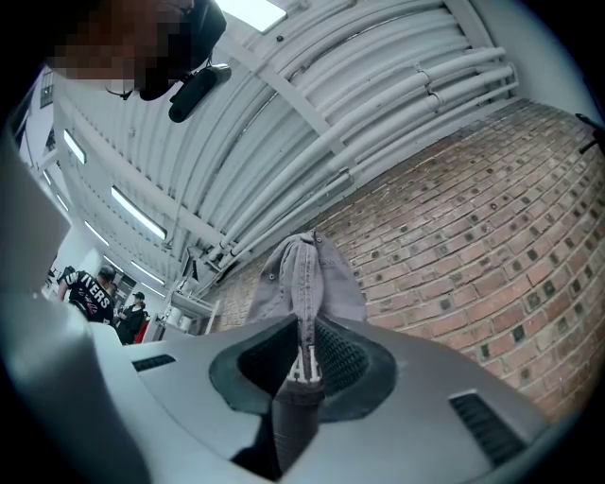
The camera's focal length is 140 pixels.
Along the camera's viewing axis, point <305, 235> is 0.5 ft out.
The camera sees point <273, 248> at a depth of 4.9 ft.
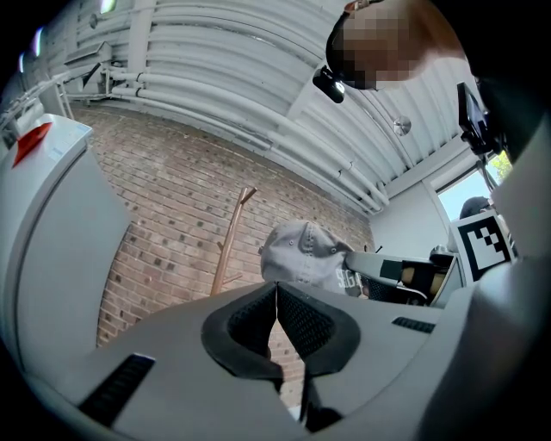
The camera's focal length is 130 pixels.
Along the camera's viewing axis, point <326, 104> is 3.3 ft out.
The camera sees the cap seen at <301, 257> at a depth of 0.5 ft.
